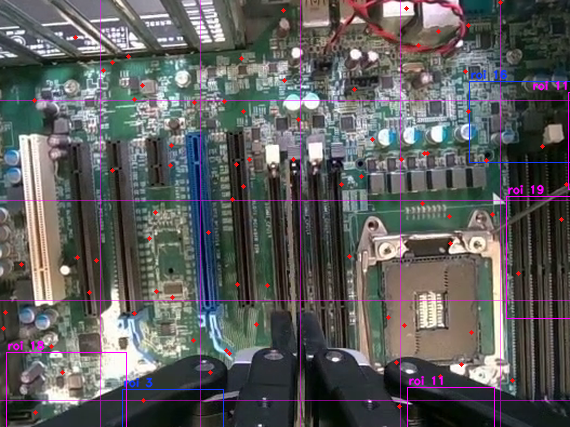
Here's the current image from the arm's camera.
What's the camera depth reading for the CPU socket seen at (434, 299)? 22.9 centimetres
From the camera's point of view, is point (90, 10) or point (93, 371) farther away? Point (93, 371)
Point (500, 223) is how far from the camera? 22.9 centimetres
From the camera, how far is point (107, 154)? 21.3 centimetres
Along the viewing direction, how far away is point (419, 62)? 22.1 centimetres
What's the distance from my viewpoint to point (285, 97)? 22.0 centimetres
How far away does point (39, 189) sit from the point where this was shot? 20.4 centimetres
